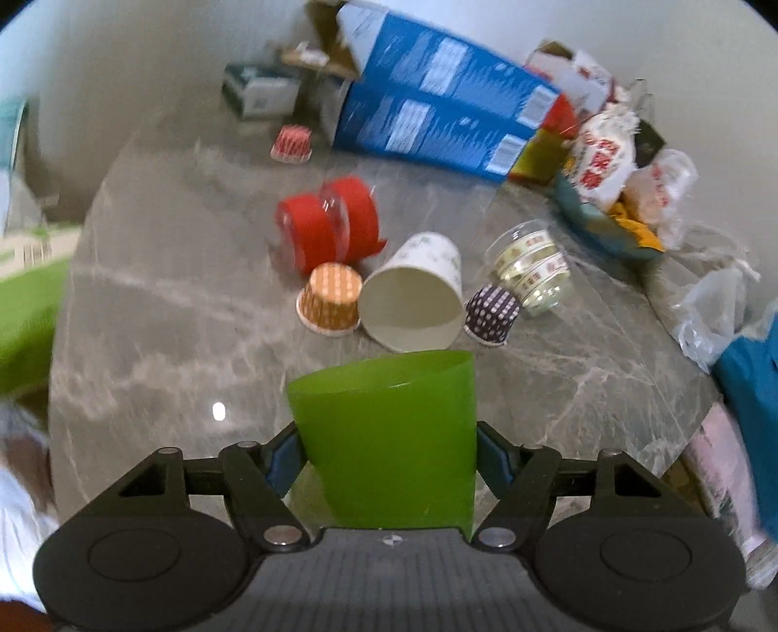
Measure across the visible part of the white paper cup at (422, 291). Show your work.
True size ≈ 6.8 cm
Endpoints: (360, 296), (462, 288)
Size in pixels = √((462 − 360)² + (296 − 288)²) = 102 px
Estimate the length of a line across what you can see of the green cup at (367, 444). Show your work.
True size ≈ 6.3 cm
Endpoints: (302, 444), (476, 444)
Size in pixels = 476 − 302 = 174 px
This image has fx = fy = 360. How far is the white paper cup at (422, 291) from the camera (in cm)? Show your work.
Distance from the camera = focal length × true size / size in pixels = 360 × 6.8 / 102 = 24.0 cm
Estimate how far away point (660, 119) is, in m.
0.655
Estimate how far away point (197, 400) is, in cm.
19.4
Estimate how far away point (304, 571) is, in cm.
5.0
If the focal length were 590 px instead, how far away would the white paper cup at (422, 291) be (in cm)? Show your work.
Distance from the camera = focal length × true size / size in pixels = 590 × 6.8 / 102 = 39.3 cm
